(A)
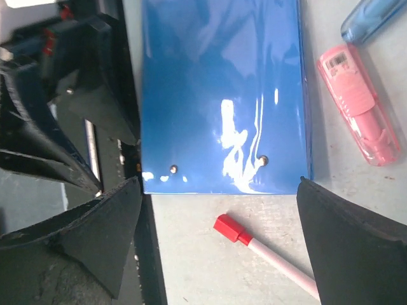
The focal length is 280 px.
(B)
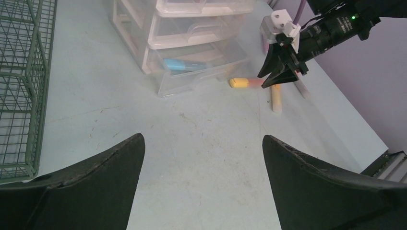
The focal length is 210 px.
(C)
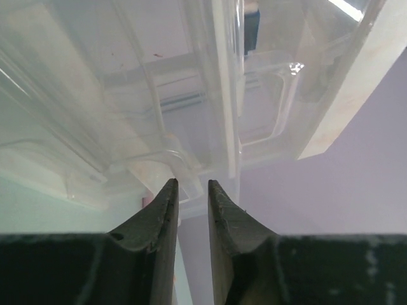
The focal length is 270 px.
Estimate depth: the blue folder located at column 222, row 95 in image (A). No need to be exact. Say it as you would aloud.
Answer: twenty-three centimetres
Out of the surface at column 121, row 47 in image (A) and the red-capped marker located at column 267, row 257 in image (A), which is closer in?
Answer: the red-capped marker located at column 267, row 257 in image (A)
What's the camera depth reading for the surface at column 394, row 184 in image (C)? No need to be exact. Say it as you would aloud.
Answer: sixty-eight centimetres
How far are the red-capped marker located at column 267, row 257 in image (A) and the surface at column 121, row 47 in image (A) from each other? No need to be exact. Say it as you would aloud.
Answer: twenty-seven centimetres
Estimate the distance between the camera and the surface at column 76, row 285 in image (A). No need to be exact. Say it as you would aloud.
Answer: eight centimetres
